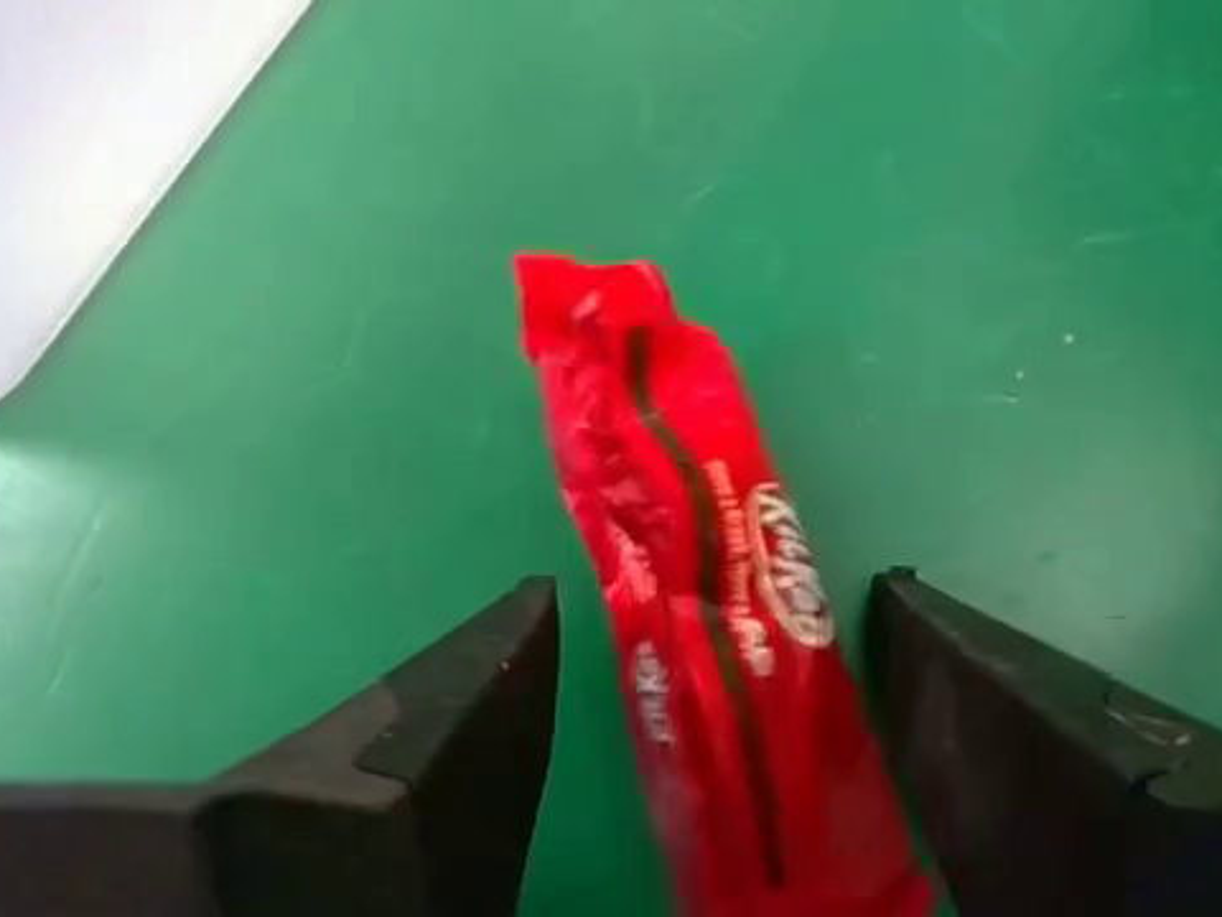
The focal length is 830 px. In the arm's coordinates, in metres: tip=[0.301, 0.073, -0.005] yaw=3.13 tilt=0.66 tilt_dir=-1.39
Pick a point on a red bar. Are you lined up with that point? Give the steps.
Red bar: pixel (698, 635)
Going straight down, the gripper lands at: (719, 610)
Error right in the picture ≈ -0.001 m
Error up in the picture ≈ -0.005 m
Picture right, in the arm's axes = (cos(yaw), sin(yaw)) = (cos(3.13), sin(3.13)) = (-1.000, 0.012)
Picture up, in the arm's axes = (-sin(yaw), cos(yaw)) = (-0.012, -1.000)
Move = error right × picture right + error up × picture up = -0.001 × (-1.000, 0.012) + (-0.005) × (-0.012, -1.000) = (0.001, 0.005) m
Target = tip + move = (0.301, 0.073) + (0.001, 0.005) = (0.302, 0.078) m
Length of the move = √(0.001² + 0.005²) = 0.005 m
Lined up (within 0.02 m)? 0.005 < 0.02, so yes
